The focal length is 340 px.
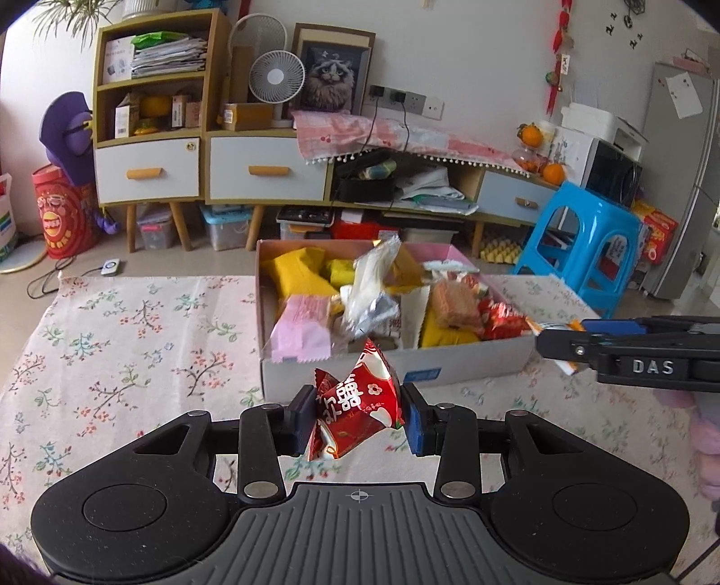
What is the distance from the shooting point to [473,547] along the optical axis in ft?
0.14

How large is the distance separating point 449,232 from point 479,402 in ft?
3.47

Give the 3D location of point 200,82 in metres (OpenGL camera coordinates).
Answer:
(-0.541, 0.768, -0.843)

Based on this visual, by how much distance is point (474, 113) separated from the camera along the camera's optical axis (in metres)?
1.18

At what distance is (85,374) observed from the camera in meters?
0.22

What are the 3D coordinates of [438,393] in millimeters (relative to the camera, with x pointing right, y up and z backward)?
(66, -71, -273)

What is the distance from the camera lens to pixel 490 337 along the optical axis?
0.29 metres

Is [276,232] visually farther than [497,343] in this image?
Yes

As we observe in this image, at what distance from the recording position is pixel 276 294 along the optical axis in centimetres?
35.2

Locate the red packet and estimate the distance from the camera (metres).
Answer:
[358,403], 0.128 metres

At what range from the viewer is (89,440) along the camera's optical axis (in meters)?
0.17

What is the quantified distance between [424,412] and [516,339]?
212 millimetres

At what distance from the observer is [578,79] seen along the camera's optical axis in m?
1.10

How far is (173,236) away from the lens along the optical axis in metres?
1.02

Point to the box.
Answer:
[396, 365]

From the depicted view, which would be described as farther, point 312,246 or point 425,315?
point 312,246

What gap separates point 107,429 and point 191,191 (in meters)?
0.89

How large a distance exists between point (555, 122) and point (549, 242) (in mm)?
606

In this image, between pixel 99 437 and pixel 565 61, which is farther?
pixel 565 61
